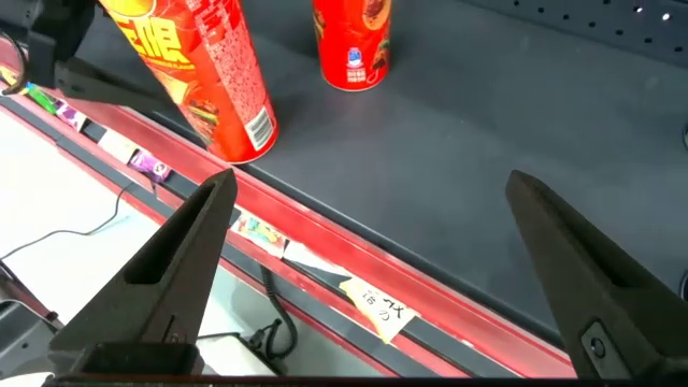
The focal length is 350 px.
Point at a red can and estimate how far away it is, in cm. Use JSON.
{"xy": [352, 20], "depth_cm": 26.7}
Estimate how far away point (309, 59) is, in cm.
35.9
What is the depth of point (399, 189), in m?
0.281
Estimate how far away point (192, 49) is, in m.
0.194
